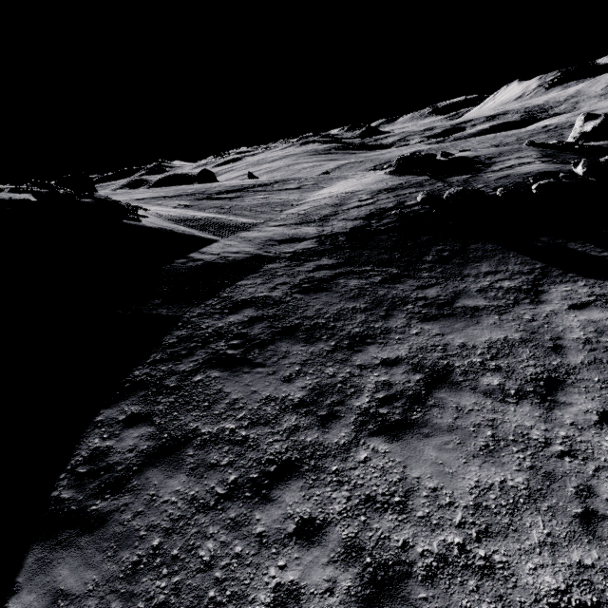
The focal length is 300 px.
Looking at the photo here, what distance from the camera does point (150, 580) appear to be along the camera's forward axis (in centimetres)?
414

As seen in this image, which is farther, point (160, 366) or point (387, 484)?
point (160, 366)

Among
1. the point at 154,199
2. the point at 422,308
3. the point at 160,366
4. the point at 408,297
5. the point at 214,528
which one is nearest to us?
the point at 214,528

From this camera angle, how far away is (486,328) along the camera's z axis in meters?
8.25

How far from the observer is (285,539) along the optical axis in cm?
449

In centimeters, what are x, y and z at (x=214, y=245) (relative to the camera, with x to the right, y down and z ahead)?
(-441, -287, 1493)

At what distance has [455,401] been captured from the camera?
634 cm

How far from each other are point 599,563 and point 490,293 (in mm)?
7224

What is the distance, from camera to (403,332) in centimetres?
850

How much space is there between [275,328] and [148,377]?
138 inches

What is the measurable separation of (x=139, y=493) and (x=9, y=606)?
1745 mm

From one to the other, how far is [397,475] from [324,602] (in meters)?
2.04

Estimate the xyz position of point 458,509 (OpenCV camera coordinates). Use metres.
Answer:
(2.33, 3.11, 4.59)

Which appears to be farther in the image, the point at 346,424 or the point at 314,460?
the point at 346,424

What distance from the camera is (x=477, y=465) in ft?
16.9

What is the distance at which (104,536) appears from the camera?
15.1 feet

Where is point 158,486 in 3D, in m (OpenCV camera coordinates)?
(-2.49, 3.12, 5.18)

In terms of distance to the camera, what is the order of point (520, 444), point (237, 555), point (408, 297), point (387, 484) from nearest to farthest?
point (237, 555), point (387, 484), point (520, 444), point (408, 297)

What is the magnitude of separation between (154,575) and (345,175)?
3133 centimetres

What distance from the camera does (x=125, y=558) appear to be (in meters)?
4.37

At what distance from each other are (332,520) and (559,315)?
810cm

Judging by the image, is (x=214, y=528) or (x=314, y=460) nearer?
(x=214, y=528)

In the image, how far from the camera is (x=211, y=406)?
6605mm
